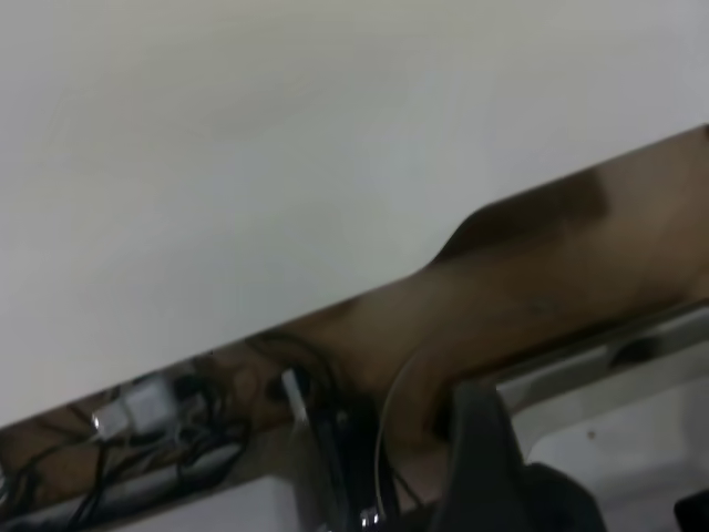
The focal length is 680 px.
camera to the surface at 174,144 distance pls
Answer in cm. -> It's roughly 42.7 centimeters from the lens.
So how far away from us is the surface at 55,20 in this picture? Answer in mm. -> That's 428 millimeters.
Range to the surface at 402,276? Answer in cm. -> 42.5 centimeters or so.
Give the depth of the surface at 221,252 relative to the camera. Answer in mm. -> Roughly 425 millimeters.
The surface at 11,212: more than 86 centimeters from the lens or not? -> No
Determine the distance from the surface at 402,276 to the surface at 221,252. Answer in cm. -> I get 11.5 centimeters.
